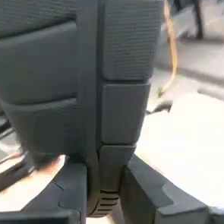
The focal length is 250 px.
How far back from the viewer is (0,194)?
750mm

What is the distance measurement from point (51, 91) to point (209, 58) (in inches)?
127.29

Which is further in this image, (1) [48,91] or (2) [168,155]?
(2) [168,155]

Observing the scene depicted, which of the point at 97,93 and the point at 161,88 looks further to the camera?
the point at 161,88

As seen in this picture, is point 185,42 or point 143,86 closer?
point 143,86

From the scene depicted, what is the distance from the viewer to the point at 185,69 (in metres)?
3.014

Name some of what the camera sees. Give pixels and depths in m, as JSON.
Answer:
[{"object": "black slide", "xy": [96, 181], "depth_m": 0.100}]

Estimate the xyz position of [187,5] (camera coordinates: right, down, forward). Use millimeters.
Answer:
(1296, -1844, 4522)

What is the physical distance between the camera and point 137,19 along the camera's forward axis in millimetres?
72

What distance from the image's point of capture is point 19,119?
0.290 ft

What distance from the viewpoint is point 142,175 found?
8.2cm

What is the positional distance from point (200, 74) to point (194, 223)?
2934mm

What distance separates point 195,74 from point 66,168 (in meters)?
2.953

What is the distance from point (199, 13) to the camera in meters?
3.392

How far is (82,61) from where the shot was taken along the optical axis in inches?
3.03

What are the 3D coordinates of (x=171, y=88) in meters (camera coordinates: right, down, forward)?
(0.627, -0.252, 2.775)

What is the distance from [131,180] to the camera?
8.1 centimetres

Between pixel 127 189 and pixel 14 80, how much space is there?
0.053m
